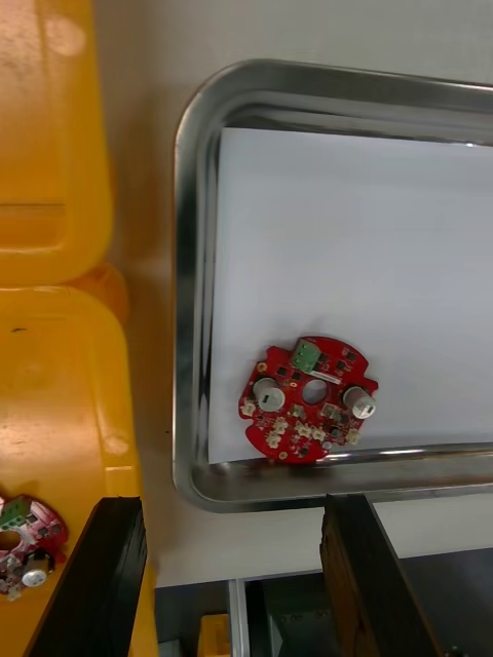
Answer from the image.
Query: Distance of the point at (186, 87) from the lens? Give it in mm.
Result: 189mm
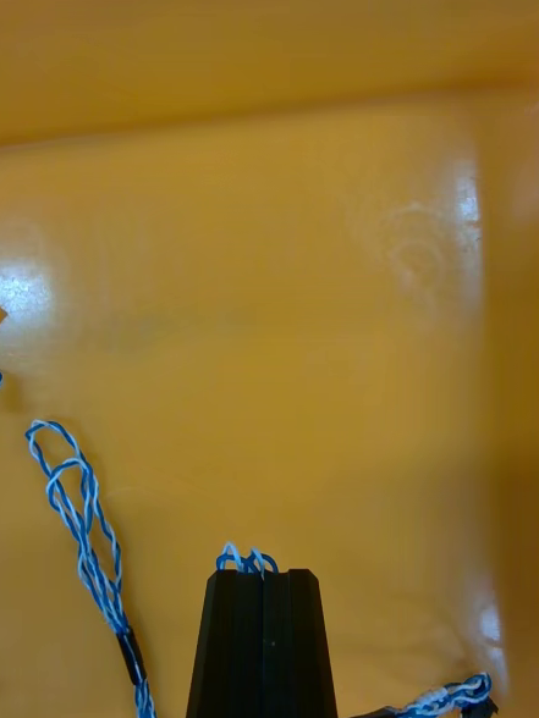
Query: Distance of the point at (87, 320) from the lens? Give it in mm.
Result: 159mm
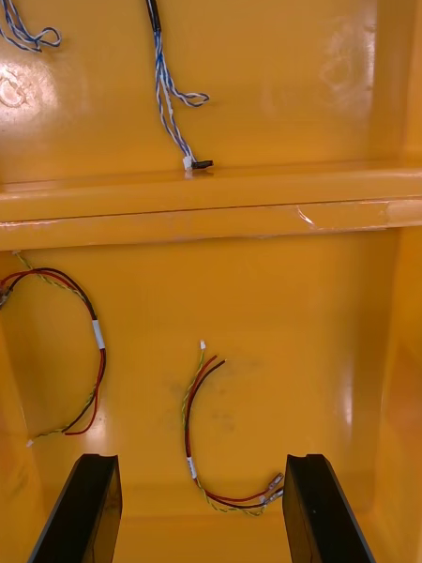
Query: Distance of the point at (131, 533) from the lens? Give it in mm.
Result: 329mm
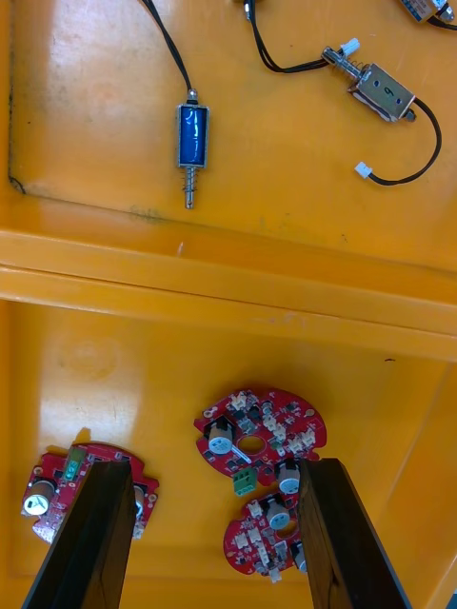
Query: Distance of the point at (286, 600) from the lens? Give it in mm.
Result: 329mm
